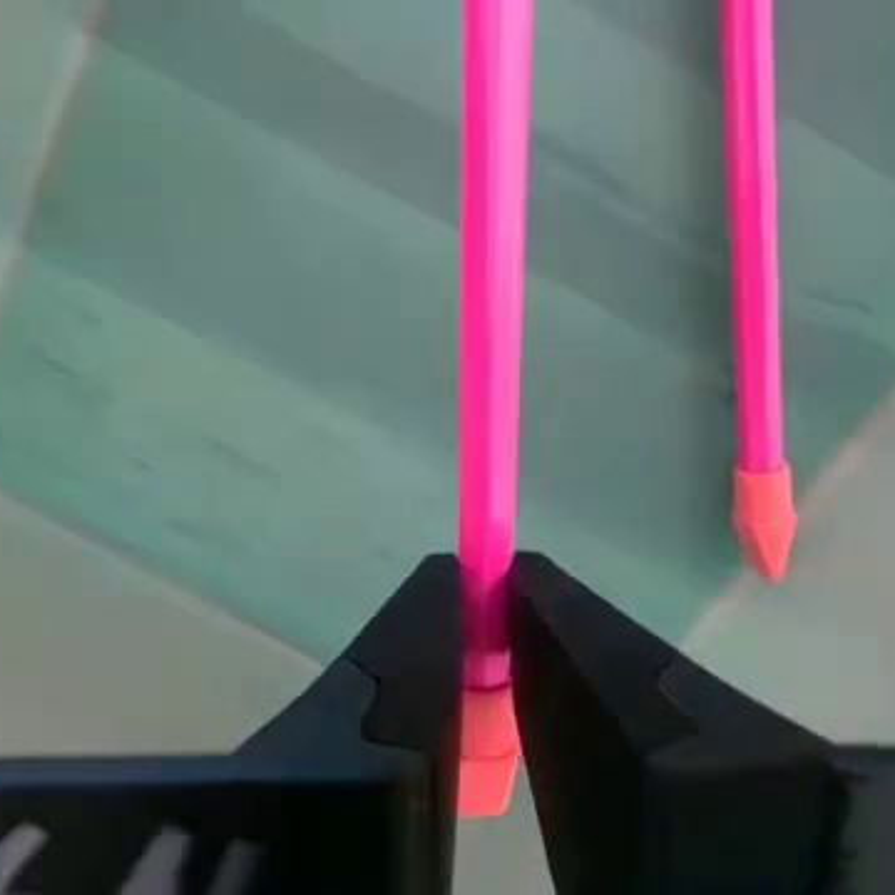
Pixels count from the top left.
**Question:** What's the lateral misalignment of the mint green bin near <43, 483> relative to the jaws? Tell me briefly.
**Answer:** 9.8 cm to the left.

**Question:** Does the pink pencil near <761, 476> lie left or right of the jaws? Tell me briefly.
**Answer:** My answer: right.

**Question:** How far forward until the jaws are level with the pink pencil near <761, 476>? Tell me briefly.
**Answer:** 5.0 cm.

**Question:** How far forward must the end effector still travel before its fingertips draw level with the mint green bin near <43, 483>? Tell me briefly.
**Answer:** Roughly 7.6 cm ahead of the tips.

